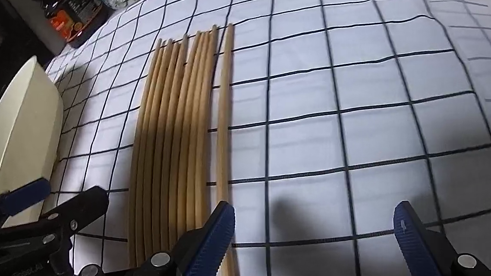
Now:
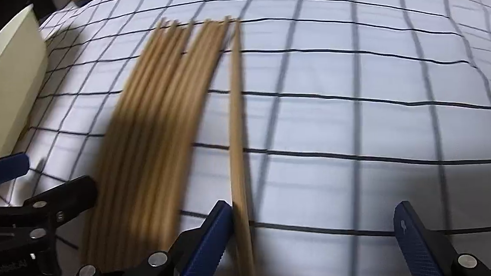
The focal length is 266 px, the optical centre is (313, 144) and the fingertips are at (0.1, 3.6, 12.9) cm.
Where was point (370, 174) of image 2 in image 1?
[351, 121]
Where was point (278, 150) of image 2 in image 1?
[275, 119]
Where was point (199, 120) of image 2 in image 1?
[210, 112]
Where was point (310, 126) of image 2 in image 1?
[298, 96]
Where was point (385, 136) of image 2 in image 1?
[359, 90]
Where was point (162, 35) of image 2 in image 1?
[162, 53]
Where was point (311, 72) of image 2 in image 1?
[292, 54]
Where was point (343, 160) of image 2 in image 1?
[328, 115]
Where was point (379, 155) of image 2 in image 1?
[357, 106]
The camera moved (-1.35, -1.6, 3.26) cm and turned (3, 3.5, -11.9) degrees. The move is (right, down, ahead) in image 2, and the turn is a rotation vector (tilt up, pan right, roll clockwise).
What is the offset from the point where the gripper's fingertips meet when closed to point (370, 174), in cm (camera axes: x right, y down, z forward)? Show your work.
Match in image 1: (351, 121)
Lens distortion: small
Corrected for the turn = (351, 121) rotated by (-3, -3.5, 11.9) degrees = (337, 142)
Parallax in x = 337 − 370 = -33 px
Pixels from centre = 337 − 313 = 24 px
Depth = (focal length × move right − pixels from centre × move ahead) ÷ parallax = (266 × (-1.35) − 24 × 3.26) ÷ (-33) = (-359.1 − 78.24) ÷ (-33) = -437.34 ÷ (-33) = 13.3 cm
Right of the camera = (x − centre x) × depth ÷ focal length = (370 − 313) × 13.3 ÷ 266 = 2.9 cm
Down from the camera = (y − centre y) × depth ÷ focal length = (174 − 144) × 13.3 ÷ 266 = 1.5 cm
Offset = (right, down, depth) − fingertips = (2.9, 1.5, 13.3) − (0.1, 3.6, 12.9) = (2.8, -2.1, 0.4) cm
Between the fingers? no
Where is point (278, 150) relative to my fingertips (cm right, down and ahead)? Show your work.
Match in image 1: (275, 119)
Lens distortion: small
Corrected for the turn = (275, 119) rotated by (-3, -3.5, 11.9) degrees = (263, 124)
Parallax in y = 124 − 150 = -26 px
Pixels from centre = 124 − 144 = -20 px
Depth = (focal length × move down − pixels from centre × move ahead) ÷ parallax = (266 × (-1.6) − (-20) × 3.26) ÷ (-26) = (-425.6 − (-65.2)) ÷ (-26) = -360.4 ÷ (-26) = 13.9 cm
Right of the camera = (x − centre x) × depth ÷ focal length = (278 − 313) × 13.9 ÷ 266 = -1.8 cm
Down from the camera = (y − centre y) × depth ÷ focal length = (150 − 144) × 13.9 ÷ 266 = 0.3 cm
Offset = (right, down, depth) − fingertips = (-1.8, 0.3, 13.9) − (0.1, 3.6, 12.9) = (-1.9, -3.3, 1.0) cm
Between the fingers? no
